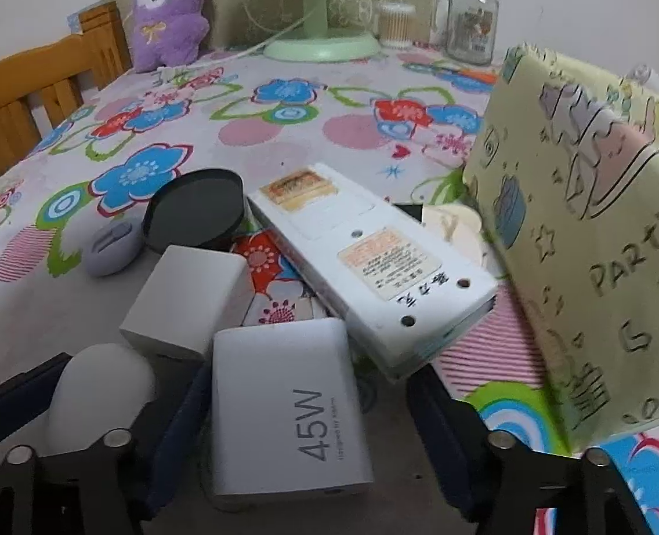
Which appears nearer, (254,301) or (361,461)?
(361,461)

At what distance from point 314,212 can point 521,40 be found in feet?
2.185

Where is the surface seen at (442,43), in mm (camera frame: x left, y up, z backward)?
(-208, 401, -527)

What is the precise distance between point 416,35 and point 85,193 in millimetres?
576

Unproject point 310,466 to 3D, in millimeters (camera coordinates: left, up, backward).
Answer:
(4, -53, -85)

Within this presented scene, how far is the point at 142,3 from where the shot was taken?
38.9 centimetres

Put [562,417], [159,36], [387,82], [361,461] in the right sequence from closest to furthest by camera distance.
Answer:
[361,461]
[562,417]
[387,82]
[159,36]

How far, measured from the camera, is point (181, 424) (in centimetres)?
8.4

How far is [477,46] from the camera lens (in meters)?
0.411

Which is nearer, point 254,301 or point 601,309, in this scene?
point 601,309

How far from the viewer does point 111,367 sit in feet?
0.350

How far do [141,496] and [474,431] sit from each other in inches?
3.15

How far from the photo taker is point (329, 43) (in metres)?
0.414

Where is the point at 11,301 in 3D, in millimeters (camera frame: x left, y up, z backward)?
(192, -20, -152)

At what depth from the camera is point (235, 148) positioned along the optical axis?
25.0 centimetres

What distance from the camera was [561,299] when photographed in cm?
11.2

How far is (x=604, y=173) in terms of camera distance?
8.3 centimetres

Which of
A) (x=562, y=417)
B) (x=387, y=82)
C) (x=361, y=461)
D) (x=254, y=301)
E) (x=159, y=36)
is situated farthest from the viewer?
(x=159, y=36)

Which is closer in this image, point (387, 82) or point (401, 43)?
point (387, 82)

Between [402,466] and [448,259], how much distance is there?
0.235 ft

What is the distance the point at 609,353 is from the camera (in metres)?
0.085

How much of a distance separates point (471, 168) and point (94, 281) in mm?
213

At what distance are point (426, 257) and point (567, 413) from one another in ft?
0.269
